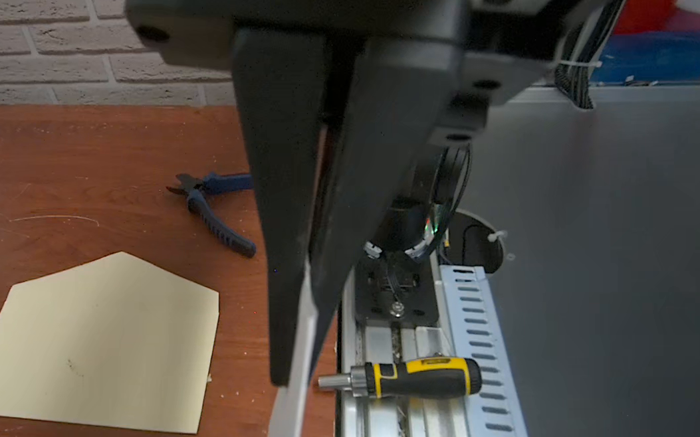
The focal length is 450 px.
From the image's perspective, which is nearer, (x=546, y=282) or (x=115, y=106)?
(x=546, y=282)

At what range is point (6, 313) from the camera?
370mm

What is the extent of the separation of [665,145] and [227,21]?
65.9 centimetres

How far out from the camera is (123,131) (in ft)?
1.967

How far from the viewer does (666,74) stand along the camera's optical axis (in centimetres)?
73.4

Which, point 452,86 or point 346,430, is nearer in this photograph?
point 452,86

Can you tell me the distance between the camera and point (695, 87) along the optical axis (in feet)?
2.395

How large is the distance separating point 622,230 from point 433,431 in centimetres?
29.8

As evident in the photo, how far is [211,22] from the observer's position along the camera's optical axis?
3.65 inches

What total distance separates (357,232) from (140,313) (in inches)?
13.88

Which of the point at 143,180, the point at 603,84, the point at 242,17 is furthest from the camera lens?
the point at 603,84

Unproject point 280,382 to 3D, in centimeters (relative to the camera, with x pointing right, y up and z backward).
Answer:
(-1.8, -3.9, -11.1)

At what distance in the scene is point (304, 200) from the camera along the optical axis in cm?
10.2

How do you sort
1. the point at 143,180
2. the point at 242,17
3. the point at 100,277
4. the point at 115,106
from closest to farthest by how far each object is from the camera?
the point at 242,17 → the point at 100,277 → the point at 143,180 → the point at 115,106

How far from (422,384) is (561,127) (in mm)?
421

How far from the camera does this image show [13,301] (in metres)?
0.380

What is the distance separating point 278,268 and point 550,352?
0.367 metres

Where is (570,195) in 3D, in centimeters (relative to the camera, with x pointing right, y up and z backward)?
(22.4, 1.9, -55.8)

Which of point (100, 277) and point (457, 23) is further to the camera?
point (100, 277)

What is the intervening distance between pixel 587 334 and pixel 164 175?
1.515 feet

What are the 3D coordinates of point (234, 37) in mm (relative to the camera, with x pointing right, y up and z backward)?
(-25, 35, -94)

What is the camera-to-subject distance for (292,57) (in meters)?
0.094

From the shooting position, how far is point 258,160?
9.9 centimetres
